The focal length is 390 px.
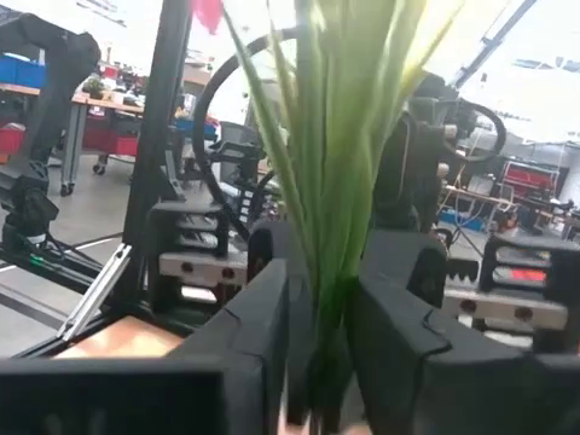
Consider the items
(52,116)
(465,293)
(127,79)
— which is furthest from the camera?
(127,79)

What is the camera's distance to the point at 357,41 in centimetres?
9.1

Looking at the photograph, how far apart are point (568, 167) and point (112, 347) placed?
15.643 feet

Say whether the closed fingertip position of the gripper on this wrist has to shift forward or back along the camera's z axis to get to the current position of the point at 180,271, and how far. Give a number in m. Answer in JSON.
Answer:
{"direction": "forward", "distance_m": 0.073}

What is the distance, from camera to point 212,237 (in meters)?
0.188

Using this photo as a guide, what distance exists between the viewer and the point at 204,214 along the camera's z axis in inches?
7.41

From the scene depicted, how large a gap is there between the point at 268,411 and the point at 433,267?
9.7cm

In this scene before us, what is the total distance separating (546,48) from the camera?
4008 mm

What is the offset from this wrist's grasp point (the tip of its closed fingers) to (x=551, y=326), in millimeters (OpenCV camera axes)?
(97, 25, 49)

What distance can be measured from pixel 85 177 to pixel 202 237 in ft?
15.398

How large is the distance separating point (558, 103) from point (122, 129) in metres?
4.722

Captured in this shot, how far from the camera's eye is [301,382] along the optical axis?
0.322ft

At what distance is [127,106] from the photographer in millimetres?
4057

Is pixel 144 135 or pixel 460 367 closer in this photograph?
pixel 460 367

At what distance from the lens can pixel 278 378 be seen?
78 millimetres

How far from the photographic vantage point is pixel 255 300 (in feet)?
0.257

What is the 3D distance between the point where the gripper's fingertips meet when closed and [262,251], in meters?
0.053

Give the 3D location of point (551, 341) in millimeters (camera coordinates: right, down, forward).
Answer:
(107, 51, 161)

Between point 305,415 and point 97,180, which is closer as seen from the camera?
point 305,415

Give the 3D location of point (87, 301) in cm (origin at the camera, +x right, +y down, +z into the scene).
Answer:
(-27.9, 11.6, 53.0)

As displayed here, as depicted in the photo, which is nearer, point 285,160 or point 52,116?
point 285,160

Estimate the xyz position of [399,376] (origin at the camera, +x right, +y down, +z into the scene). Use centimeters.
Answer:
(2.0, 2.9, 7.2)

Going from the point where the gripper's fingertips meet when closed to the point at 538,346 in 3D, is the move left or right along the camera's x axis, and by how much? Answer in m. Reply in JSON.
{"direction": "right", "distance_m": 0.095}

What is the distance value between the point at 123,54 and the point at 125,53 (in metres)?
0.018

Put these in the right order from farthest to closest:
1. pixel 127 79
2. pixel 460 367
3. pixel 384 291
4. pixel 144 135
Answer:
1. pixel 127 79
2. pixel 144 135
3. pixel 384 291
4. pixel 460 367

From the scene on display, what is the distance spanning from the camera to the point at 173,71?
52.4cm
